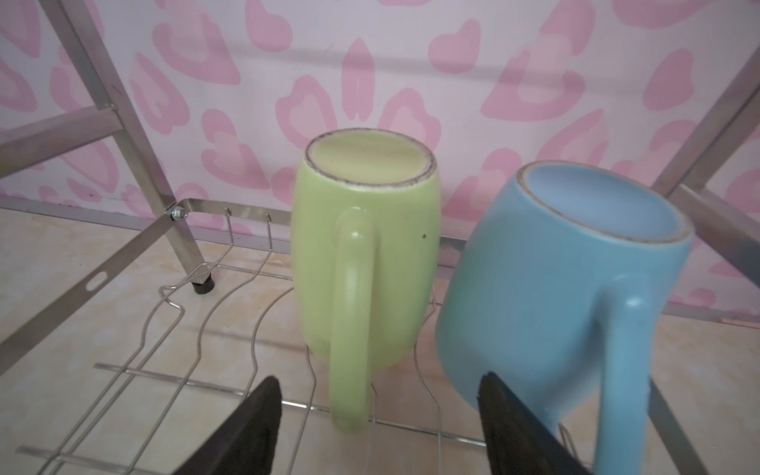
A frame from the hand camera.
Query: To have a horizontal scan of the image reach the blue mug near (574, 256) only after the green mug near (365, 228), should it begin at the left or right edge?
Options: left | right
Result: left
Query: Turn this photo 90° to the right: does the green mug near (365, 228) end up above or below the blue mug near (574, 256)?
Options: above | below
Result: above
